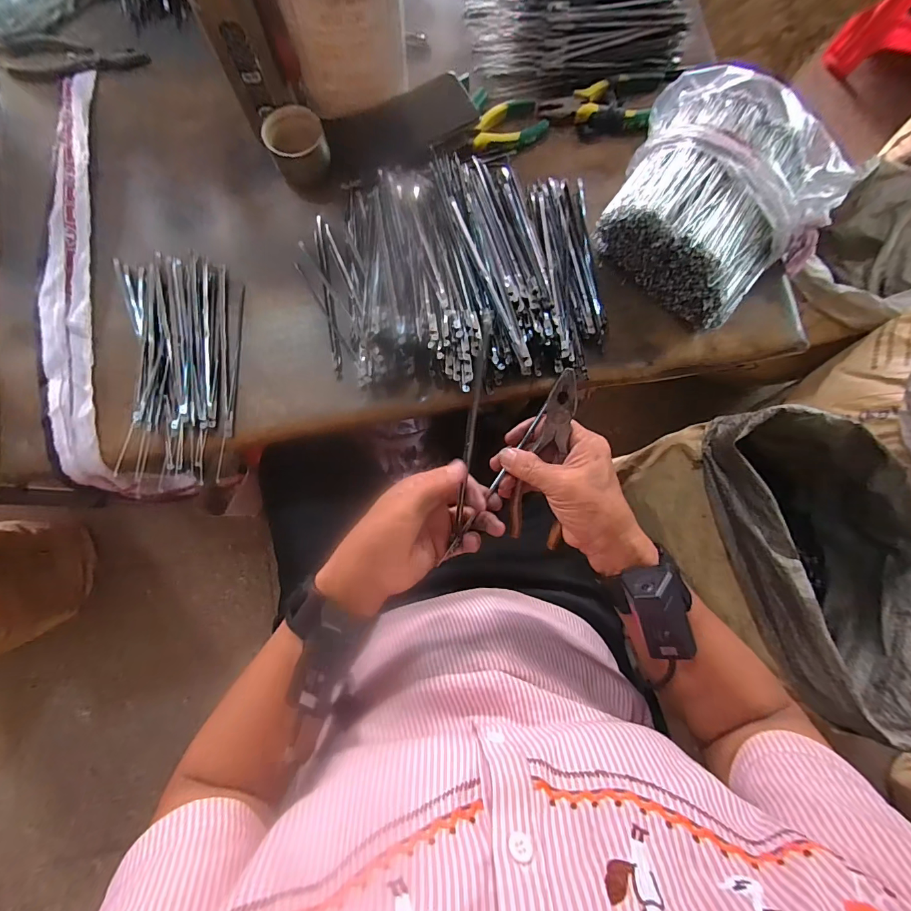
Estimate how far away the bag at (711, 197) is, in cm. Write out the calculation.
Edge pixels: (792, 90), (613, 269)
Real size ≈ 27.0 cm
Size in pixels = √((792 − 613)² + (269 − 90)²) = 253 px
Focal length ≈ 410 px
Depth = focal length × real size / size in pixels = 410 × 27.0 / 253 = 43.8 cm
